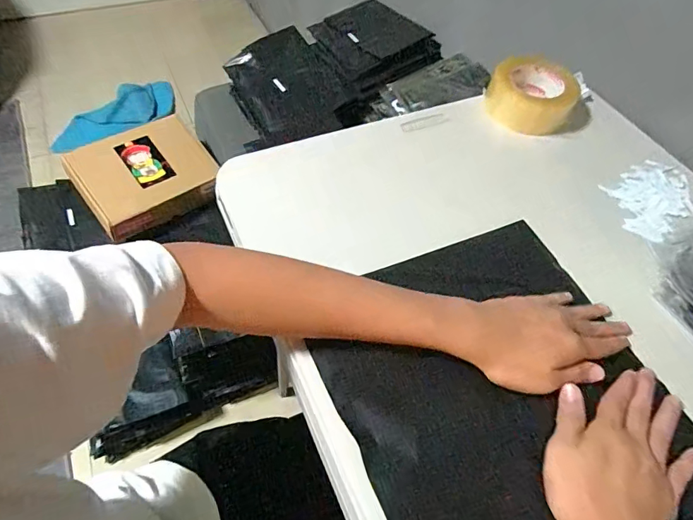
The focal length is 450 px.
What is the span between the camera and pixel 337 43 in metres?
1.09

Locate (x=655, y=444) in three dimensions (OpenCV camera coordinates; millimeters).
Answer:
(257, 153, 384)

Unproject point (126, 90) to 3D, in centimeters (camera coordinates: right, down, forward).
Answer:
(-82.9, -63.9, 163.6)

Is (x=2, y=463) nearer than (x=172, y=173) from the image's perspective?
Yes

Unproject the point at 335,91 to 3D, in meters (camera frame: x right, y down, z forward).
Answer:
(-0.029, -0.409, 1.066)

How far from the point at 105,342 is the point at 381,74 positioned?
35.89 inches

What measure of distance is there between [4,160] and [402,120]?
1.58m

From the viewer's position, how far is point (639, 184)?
1.932 ft

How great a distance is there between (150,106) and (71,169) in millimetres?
894

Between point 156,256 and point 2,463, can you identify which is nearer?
point 2,463

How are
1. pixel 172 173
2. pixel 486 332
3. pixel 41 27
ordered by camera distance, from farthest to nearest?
pixel 41 27 → pixel 172 173 → pixel 486 332

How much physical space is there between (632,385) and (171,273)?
414mm

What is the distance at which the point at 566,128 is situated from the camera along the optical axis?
0.64m

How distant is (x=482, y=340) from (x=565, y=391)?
0.09 metres

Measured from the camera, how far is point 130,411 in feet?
3.01

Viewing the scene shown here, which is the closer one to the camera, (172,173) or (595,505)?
(595,505)

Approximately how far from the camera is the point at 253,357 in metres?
1.00

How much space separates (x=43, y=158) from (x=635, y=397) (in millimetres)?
1773

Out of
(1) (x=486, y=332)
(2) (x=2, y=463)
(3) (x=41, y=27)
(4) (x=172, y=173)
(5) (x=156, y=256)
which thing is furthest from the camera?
(3) (x=41, y=27)

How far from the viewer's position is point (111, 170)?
3.016ft

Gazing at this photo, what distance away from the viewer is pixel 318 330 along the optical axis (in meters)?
0.37

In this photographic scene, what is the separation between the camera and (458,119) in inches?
24.60

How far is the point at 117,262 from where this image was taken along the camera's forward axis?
11.56 inches
